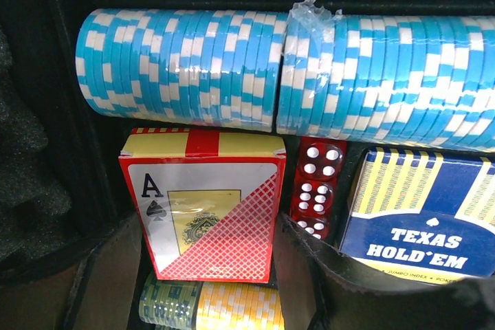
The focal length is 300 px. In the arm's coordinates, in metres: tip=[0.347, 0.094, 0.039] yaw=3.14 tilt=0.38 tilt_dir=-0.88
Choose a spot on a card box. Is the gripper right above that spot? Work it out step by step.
Card box: pixel (202, 173)
Where the gripper would land: (208, 216)
Gap right in the image ≈ 0.002 m
Gap up in the image ≈ 0.034 m
Image right, in the arm's axes = (cos(yaw), sin(yaw)) = (cos(3.14), sin(3.14)) = (-1.000, 0.002)
Image up, in the arm's axes = (-sin(yaw), cos(yaw)) = (-0.002, -1.000)
Move = gap right × image right + gap up × image up = 0.002 × (-1.000, 0.002) + 0.034 × (-0.002, -1.000) = (-0.002, -0.034) m
Target = tip + move = (0.347, 0.094) + (-0.002, -0.034) = (0.345, 0.060) m
Distance to move = √((-0.002)² + (-0.034)²) = 0.034 m
Lined up (within 0.02 m)? 0.034 ≥ 0.02, so no
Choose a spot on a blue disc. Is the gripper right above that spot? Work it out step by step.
Blue disc: pixel (392, 48)
Where the gripper would land: (208, 216)
Gap right in the image ≈ 0.058 m
Gap up in the image ≈ 0.085 m
Image right, in the arm's axes = (cos(yaw), sin(yaw)) = (cos(3.14), sin(3.14)) = (-1.000, 0.002)
Image up, in the arm's axes = (-sin(yaw), cos(yaw)) = (-0.002, -1.000)
Move = gap right × image right + gap up × image up = 0.058 × (-1.000, 0.002) + 0.085 × (-0.002, -1.000) = (-0.058, -0.085) m
Target = tip + move = (0.347, 0.094) + (-0.058, -0.085) = (0.289, 0.009) m
Distance to move = √((-0.058)² + (-0.085)²) = 0.103 m
Lined up (within 0.02 m)? 0.103 ≥ 0.02, so no
